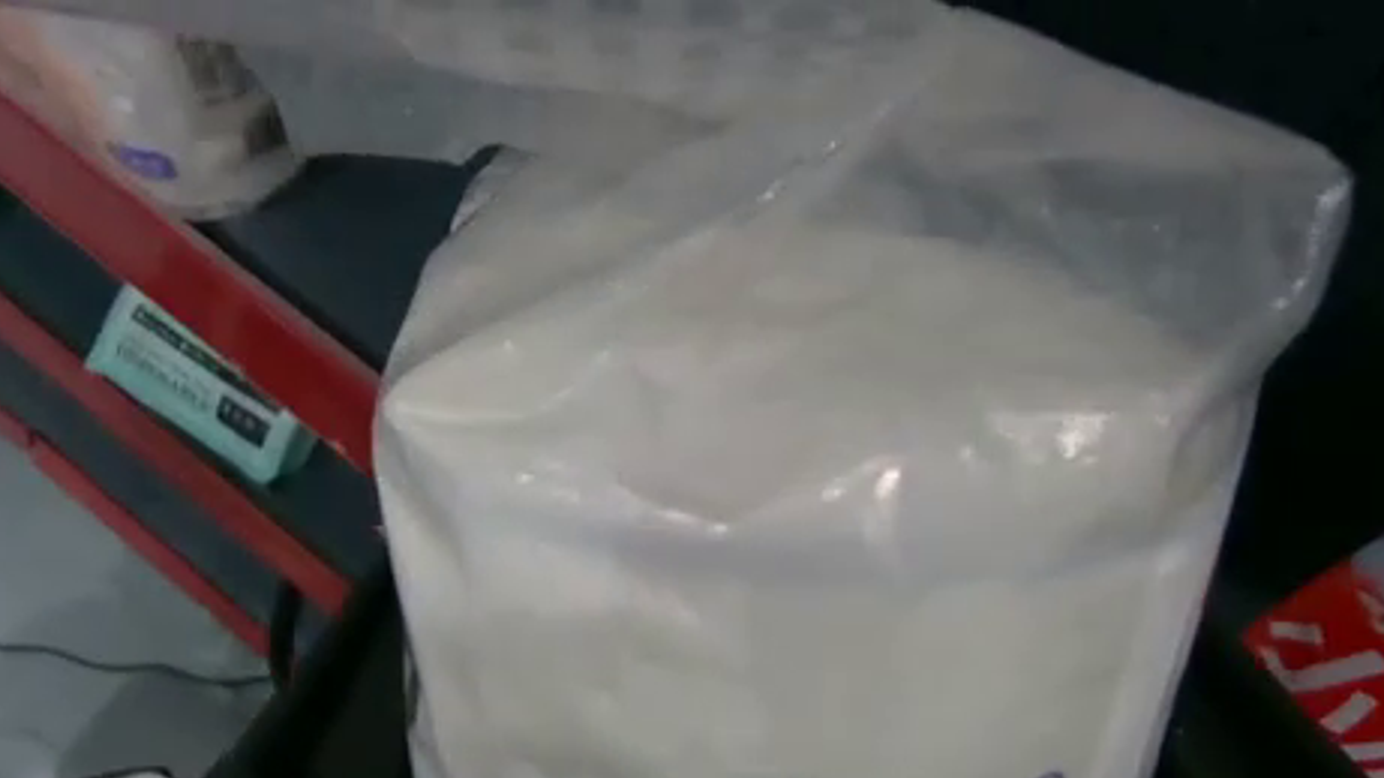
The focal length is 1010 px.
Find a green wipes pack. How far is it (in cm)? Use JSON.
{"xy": [154, 358], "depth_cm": 73.5}
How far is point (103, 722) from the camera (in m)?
1.175
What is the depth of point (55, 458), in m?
1.207
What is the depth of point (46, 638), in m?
1.219
